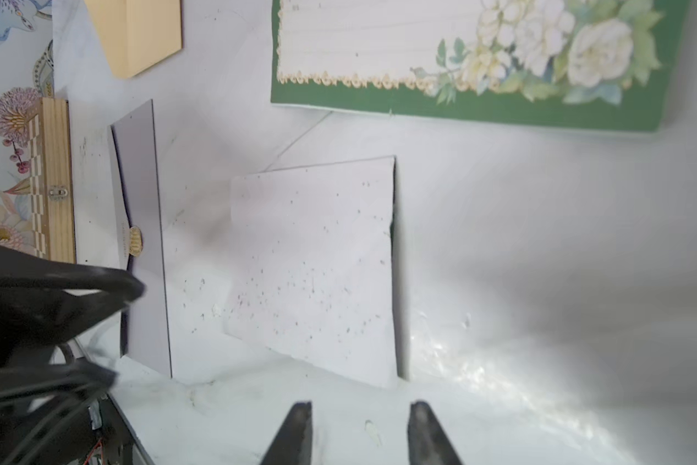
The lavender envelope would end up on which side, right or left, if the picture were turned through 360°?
Left
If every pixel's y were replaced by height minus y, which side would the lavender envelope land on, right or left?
Left
